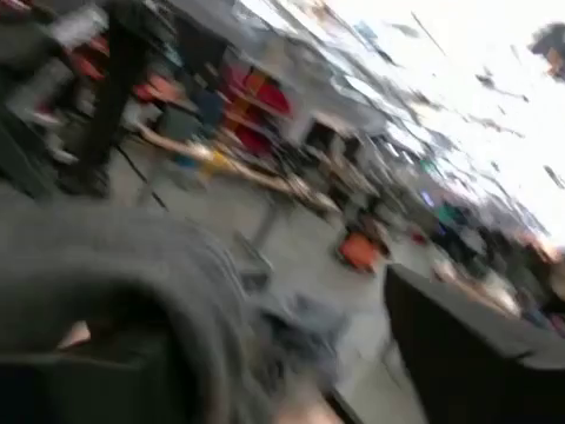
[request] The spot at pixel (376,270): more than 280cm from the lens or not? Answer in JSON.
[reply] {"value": true}
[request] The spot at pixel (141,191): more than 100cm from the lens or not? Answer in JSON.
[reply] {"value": true}
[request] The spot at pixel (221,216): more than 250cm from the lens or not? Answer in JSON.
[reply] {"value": true}
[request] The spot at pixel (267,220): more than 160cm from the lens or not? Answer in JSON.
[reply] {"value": true}
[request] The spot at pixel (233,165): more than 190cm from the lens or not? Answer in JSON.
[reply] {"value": true}
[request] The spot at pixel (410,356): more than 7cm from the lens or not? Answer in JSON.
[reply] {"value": true}
